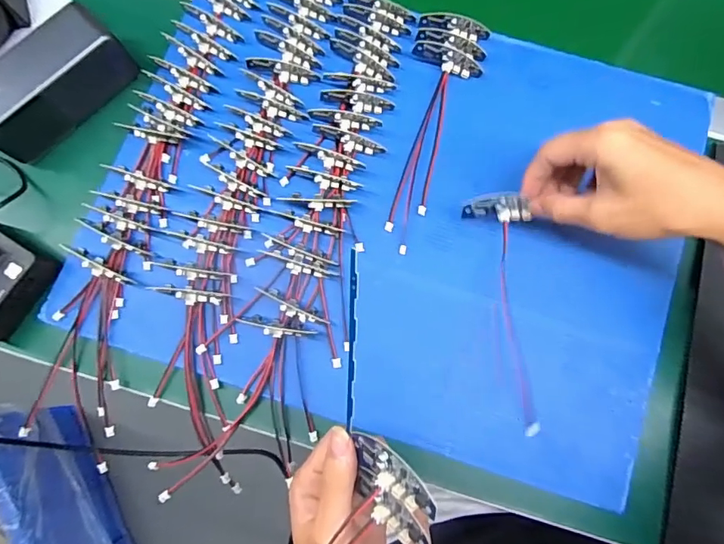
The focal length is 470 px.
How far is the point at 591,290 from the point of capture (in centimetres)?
37.2

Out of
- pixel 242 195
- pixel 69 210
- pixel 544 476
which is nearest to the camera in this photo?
pixel 544 476

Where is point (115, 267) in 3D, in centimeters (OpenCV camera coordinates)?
(-19.8, -0.4, 38.1)

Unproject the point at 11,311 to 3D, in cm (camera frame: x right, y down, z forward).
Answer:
(-27.1, 3.0, 37.1)

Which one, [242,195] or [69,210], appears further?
[69,210]

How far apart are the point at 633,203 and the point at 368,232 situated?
19.4cm

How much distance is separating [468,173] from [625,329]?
0.180 metres

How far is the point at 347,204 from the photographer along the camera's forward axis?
38.6 centimetres

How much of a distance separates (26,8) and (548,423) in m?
0.547

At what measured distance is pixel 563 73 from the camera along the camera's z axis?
41.1cm

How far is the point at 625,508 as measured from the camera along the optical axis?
0.338 metres

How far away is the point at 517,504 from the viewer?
1.184ft

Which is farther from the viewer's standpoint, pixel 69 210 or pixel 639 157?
pixel 69 210

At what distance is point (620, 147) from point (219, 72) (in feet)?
1.078

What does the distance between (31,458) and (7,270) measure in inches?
26.49

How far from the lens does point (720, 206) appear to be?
25.6cm

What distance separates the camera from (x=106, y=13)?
488 millimetres

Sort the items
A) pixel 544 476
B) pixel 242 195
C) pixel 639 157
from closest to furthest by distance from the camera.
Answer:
1. pixel 639 157
2. pixel 544 476
3. pixel 242 195

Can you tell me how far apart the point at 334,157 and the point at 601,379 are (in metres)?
0.277

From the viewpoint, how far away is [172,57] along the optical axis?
1.389ft

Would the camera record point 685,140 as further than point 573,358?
Yes

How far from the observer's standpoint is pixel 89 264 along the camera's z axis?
0.366 m

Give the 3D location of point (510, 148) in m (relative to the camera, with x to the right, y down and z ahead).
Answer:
(0.131, -0.108, 0.405)
